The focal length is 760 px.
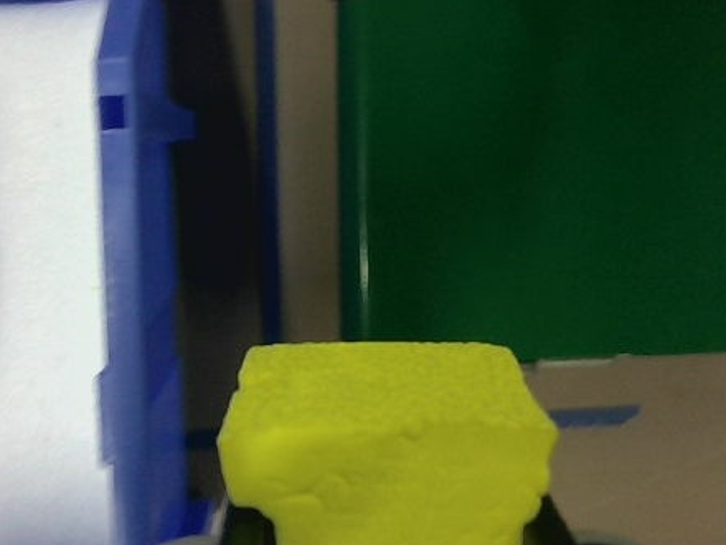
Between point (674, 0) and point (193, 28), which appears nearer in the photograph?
point (674, 0)

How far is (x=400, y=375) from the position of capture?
14.7 centimetres

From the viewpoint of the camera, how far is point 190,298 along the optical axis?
37.6cm

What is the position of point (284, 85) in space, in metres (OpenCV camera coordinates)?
(-0.038, -0.091, 0.363)

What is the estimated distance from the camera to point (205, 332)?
0.38 m

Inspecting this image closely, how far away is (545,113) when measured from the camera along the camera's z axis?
306 mm

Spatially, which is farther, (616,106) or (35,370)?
(35,370)

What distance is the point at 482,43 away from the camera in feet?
0.98

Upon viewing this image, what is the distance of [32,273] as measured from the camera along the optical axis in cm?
33.8

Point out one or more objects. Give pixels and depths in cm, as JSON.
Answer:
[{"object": "yellow block", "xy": [391, 471], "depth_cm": 13.5}, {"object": "belt", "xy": [598, 156], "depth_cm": 31.0}]

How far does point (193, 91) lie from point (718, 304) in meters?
0.25

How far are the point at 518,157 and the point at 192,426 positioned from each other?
208 millimetres

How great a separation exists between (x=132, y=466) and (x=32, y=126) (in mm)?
168

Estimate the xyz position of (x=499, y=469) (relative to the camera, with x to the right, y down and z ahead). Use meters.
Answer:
(0.023, 0.034, 0.136)

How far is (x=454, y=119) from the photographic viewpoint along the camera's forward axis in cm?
30.3

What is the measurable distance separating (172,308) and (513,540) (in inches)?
9.81

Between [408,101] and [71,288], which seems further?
[71,288]

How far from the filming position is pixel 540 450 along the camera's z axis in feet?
0.44
